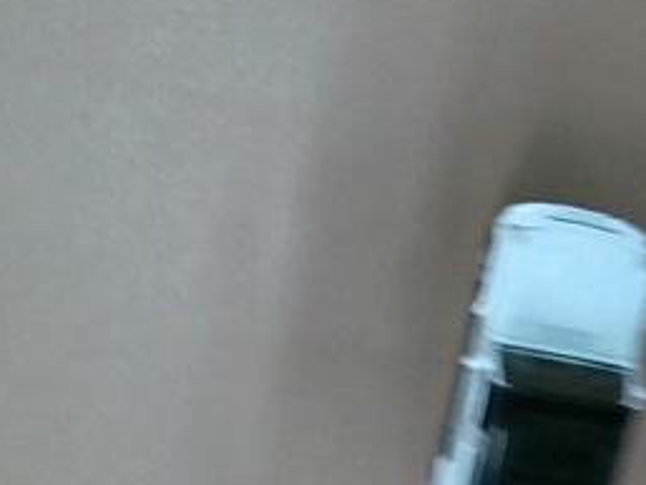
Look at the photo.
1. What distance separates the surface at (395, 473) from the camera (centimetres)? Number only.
31
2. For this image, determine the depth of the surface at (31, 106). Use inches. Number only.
12
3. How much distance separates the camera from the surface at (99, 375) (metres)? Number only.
0.31
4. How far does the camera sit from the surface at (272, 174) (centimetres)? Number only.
30
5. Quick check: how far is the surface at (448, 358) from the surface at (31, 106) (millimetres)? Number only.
141
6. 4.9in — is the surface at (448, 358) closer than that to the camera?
no
